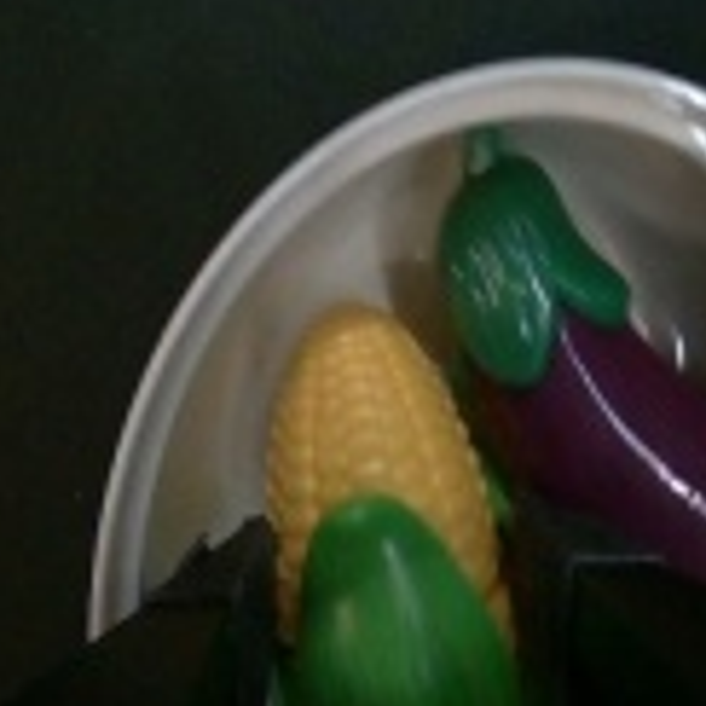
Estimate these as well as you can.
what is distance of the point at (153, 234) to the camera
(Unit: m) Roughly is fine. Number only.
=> 0.16
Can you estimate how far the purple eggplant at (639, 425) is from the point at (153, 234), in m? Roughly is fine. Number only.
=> 0.09
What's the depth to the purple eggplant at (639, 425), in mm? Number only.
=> 134
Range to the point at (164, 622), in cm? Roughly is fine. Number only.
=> 11
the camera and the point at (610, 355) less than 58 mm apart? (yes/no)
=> No.
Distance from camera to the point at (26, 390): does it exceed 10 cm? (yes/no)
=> Yes.
